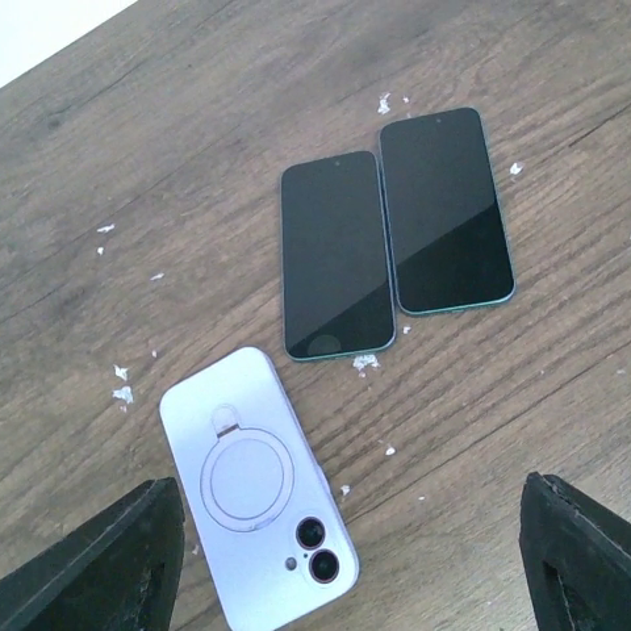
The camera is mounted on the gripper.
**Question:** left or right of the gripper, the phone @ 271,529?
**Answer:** Left!

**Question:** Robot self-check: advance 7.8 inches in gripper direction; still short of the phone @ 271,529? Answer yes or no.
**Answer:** No.

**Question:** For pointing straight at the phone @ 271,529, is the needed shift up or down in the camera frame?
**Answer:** Camera frame says down.

